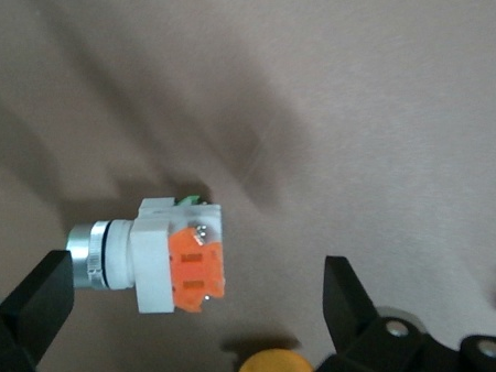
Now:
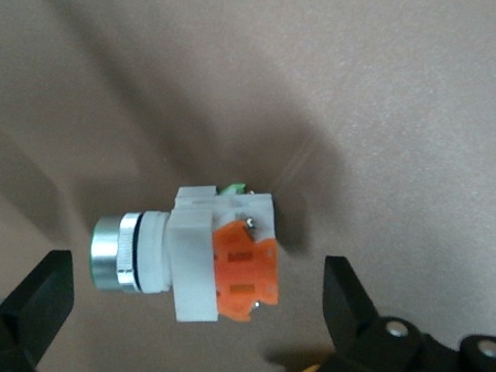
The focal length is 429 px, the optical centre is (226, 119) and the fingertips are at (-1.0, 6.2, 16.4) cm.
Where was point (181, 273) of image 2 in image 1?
[142, 272]
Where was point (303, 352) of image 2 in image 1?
[251, 339]
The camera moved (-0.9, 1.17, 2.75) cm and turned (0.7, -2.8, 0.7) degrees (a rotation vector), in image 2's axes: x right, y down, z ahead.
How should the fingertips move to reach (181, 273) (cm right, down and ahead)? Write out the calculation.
Match in image 1: (142, 272)
Lens distortion: small
Without the rotation = (142, 272) rotated by (-0.7, 2.8, -0.7) degrees = (165, 278)
Disparity in x = 165 - 181 = -16 px
Pixels from centre = 165 - 226 = -61 px
Depth = (focal length * move right - pixels from centre * move ahead) / disparity = (429 * (-0.9) - (-61) * 2.75) / (-16) = (-386.1 - (-167.75)) / (-16) = -218.35 / (-16) = 13.6 cm
Right of the camera = (x - centre x) * depth / focal length = (181 - 226) * 13.6 / 429 = -1.4 cm
Down from the camera = (y - centre y) * depth / focal length = (273 - 119) * 13.6 / 429 = 4.9 cm
From the fingertips = (right, down, depth) - fingertips = (-1.4, 4.9, 13.6) - (-1.0, 6.2, 16.4) = (-0.4, -1.3, -2.8) cm
Between the fingers? maybe
